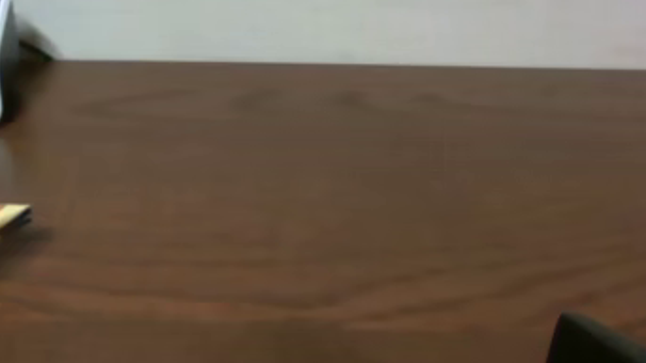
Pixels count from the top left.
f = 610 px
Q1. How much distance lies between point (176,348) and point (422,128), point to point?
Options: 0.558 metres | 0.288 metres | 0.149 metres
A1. 0.288 metres

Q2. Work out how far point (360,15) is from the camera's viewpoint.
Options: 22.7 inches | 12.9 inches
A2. 22.7 inches

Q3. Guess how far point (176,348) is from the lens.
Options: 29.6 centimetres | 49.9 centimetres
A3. 29.6 centimetres

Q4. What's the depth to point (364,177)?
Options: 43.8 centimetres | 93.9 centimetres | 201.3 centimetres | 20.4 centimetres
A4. 43.8 centimetres

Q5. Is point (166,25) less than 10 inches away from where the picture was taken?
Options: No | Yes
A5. No

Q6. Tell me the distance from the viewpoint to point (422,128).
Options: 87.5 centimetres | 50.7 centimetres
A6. 50.7 centimetres

